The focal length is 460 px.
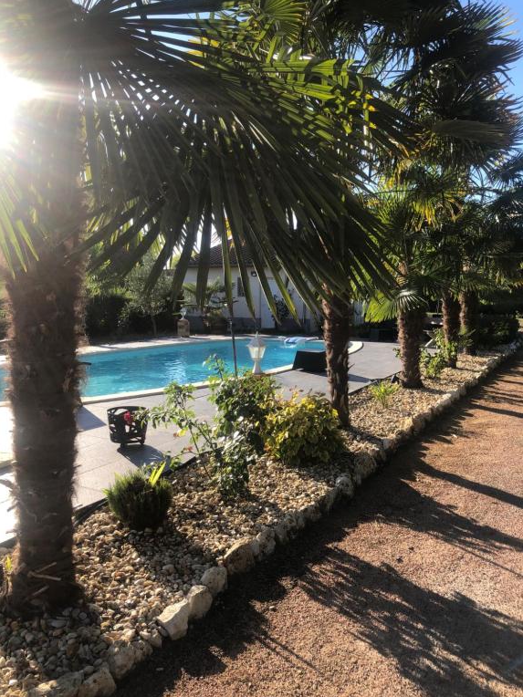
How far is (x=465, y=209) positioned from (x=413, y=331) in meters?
3.13

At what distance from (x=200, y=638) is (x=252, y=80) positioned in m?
3.45

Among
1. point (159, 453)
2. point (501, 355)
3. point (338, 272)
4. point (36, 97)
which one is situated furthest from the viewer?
point (501, 355)

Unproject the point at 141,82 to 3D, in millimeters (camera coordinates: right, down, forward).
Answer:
(-612, -1362, 2347)

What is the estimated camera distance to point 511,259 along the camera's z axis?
1032 centimetres

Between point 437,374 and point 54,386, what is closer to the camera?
point 54,386

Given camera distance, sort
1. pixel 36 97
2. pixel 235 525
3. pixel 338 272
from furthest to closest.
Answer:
pixel 235 525 → pixel 338 272 → pixel 36 97

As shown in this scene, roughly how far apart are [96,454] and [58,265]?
14.0 feet

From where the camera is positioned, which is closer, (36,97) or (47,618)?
(36,97)

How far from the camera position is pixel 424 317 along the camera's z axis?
32.8 feet

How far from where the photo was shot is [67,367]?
9.28 ft

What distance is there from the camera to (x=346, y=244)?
280 centimetres

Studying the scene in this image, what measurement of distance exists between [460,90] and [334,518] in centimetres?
607

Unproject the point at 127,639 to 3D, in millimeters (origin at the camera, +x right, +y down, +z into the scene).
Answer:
(-824, 1783, 2814)

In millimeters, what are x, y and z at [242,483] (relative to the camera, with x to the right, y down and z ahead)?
(-200, 1410, 4773)

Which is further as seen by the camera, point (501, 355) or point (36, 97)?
point (501, 355)

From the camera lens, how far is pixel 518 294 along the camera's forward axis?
17.9 metres

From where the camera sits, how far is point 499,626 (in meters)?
3.20

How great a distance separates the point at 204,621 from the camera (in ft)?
10.5

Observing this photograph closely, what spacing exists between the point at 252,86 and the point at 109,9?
2.56 ft

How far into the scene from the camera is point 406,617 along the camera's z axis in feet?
10.8

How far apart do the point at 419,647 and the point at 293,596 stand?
947mm

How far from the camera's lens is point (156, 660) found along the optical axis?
2.84m
